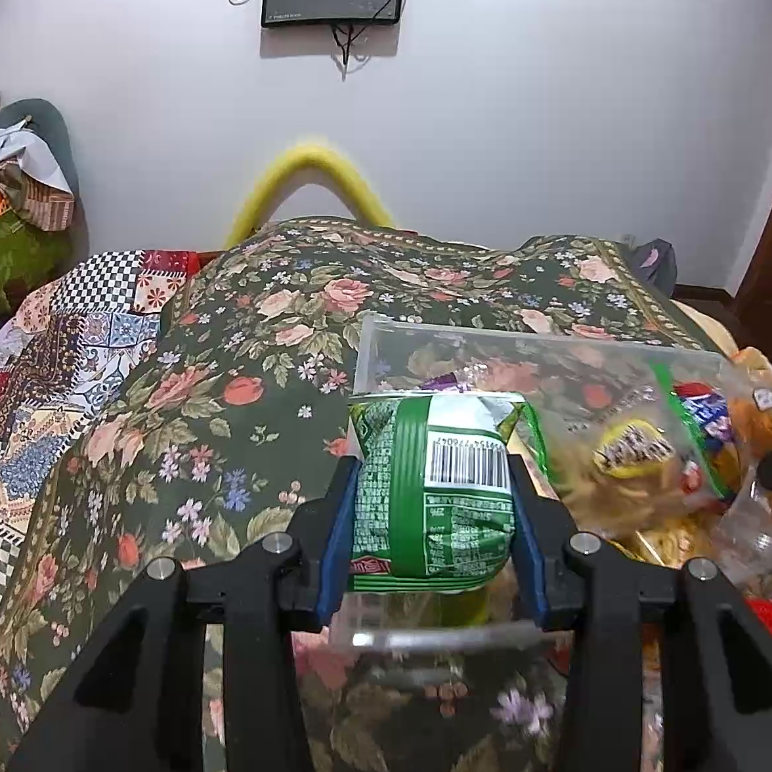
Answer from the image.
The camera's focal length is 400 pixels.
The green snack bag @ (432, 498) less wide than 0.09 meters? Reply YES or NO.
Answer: YES
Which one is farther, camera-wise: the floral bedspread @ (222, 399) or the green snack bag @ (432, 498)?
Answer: The floral bedspread
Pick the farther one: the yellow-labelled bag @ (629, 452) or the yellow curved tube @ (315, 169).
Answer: The yellow curved tube
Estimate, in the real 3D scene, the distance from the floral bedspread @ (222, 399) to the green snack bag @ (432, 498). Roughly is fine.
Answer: 0.21 meters
